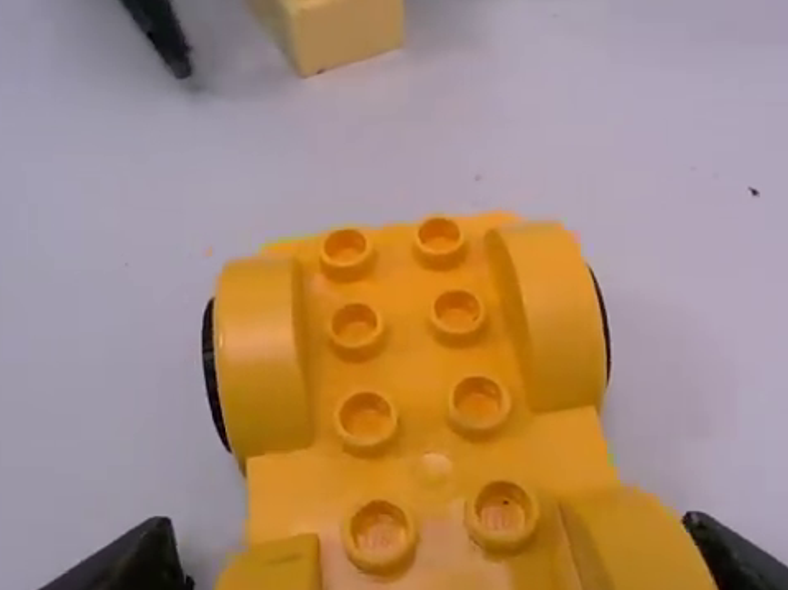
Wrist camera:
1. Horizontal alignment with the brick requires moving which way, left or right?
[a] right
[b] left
b
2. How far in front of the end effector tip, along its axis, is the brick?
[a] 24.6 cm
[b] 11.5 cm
b
